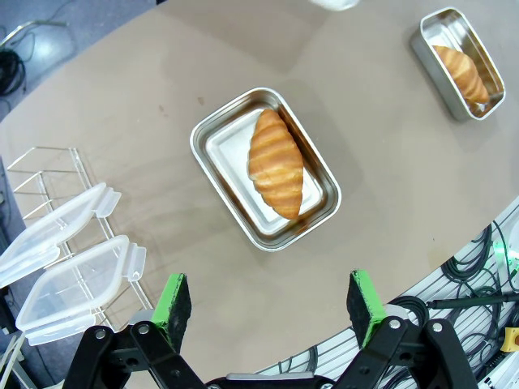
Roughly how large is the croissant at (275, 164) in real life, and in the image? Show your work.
Physical size ≈ 12.9 cm
Endpoints: (275, 113), (275, 211)
Size in the image = 211 − 113 = 98 px
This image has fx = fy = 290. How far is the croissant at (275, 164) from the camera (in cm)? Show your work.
Depth = focal length × physical size / size in the image = 290 × 12.9 / 98 = 38.2 cm
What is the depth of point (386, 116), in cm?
40.5
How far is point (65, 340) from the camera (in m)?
1.26
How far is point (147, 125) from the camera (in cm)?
39.4
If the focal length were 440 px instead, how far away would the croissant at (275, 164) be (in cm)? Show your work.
Depth = focal length × physical size / size in the image = 440 × 12.9 / 98 = 57.9 cm
